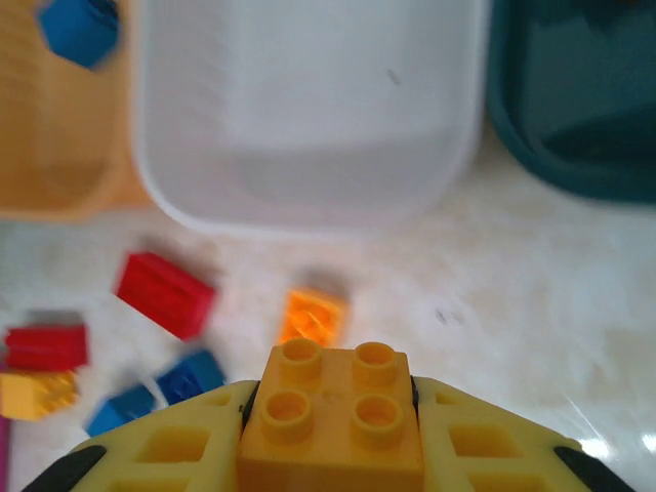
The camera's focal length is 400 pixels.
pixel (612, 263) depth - 7.5 inches
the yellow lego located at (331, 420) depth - 3.0 inches
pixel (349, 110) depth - 9.0 inches
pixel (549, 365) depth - 7.9 inches
